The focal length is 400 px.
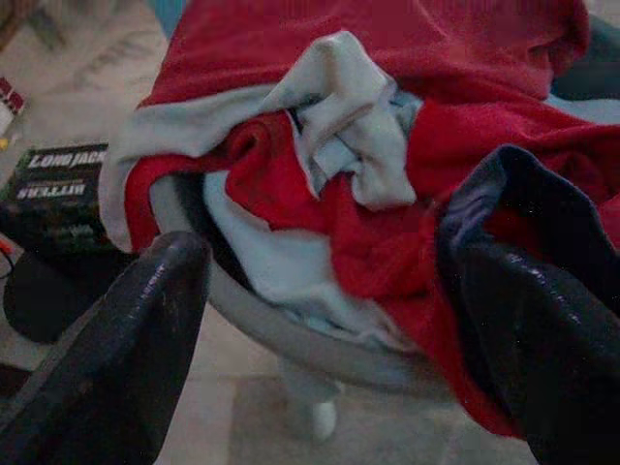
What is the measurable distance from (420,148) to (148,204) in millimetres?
158

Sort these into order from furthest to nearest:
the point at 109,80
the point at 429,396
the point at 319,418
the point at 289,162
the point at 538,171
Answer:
the point at 109,80, the point at 319,418, the point at 289,162, the point at 429,396, the point at 538,171

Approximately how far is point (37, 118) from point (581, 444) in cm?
138.4

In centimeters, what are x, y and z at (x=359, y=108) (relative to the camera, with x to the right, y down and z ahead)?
(2.2, -5.8, 18.4)

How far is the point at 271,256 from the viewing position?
216 millimetres

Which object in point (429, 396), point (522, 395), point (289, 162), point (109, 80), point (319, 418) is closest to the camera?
point (522, 395)

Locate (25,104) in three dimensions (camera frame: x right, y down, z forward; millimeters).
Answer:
(-852, -381, 1143)

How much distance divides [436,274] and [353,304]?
0.088m

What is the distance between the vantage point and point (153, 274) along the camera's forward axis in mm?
72

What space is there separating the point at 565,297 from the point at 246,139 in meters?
0.177

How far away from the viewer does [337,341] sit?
177 mm

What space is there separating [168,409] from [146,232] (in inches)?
7.80

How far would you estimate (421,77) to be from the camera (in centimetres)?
21.1

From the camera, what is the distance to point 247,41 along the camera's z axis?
0.750 feet

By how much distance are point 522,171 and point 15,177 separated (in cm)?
98.1

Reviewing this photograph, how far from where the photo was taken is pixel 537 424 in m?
0.070

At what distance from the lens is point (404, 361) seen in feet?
0.541

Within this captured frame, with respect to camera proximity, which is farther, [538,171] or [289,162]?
[289,162]

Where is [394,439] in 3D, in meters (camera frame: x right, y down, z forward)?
(0.137, 0.348, 0.648)

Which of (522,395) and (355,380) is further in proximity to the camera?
(355,380)

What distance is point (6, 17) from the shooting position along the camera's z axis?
1386 mm

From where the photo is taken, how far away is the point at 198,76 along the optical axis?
22.5 cm

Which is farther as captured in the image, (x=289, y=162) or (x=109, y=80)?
(x=109, y=80)
